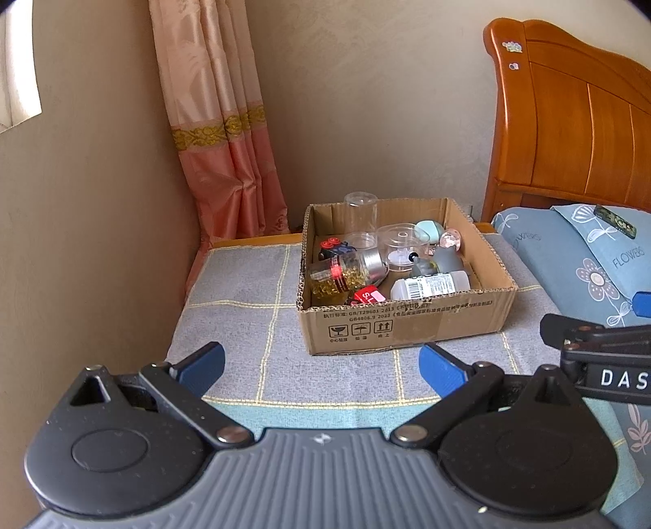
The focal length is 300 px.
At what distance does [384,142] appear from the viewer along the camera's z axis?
92.1cm

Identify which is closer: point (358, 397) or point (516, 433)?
point (516, 433)

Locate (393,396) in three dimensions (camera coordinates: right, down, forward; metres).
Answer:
(0.076, 0.131, 0.297)

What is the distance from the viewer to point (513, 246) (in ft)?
2.322

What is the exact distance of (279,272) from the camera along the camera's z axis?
47.1 centimetres

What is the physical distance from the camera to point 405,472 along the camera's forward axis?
0.048 m

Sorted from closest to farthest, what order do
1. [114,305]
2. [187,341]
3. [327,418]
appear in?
[327,418]
[187,341]
[114,305]

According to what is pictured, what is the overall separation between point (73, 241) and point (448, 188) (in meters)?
1.098

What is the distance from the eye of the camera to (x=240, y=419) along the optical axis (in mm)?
287

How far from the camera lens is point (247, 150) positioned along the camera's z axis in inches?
27.89

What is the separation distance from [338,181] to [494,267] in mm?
761

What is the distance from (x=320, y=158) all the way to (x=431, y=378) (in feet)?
3.150

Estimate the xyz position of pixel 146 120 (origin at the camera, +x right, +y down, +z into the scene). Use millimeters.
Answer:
(-397, -344, 537)

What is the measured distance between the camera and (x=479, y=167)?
92.6cm

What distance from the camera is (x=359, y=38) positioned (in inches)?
28.09

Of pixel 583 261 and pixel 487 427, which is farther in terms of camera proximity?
pixel 583 261

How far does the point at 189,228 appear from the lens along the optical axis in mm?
779

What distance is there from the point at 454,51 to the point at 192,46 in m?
0.760

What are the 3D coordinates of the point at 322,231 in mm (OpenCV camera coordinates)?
(0, -72, 521)

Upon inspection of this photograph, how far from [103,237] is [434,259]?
0.569m

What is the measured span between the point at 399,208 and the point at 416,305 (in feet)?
0.810

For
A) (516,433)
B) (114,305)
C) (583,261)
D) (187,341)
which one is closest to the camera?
(516,433)

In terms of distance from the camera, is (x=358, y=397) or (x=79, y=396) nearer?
(x=79, y=396)
